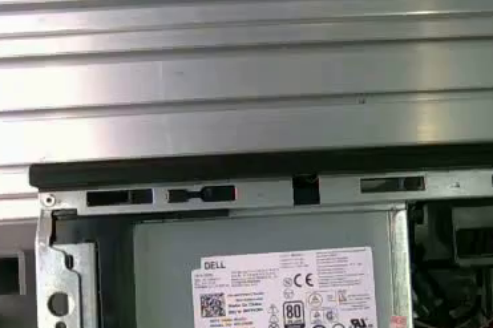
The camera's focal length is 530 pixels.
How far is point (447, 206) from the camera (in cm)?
22.7
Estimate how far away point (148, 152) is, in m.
0.382
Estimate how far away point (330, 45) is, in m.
0.389
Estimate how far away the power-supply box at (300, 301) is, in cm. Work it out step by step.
Actual size ~ 11.6 cm
Edge pixels: (136, 311), (410, 296)
Size in the image = sqrt((410 - 136)**2 + (311 - 296)**2) = 274 px
Distance = focal length * actual size / size in the image = 530 * 11.6 / 274 = 22.4 cm
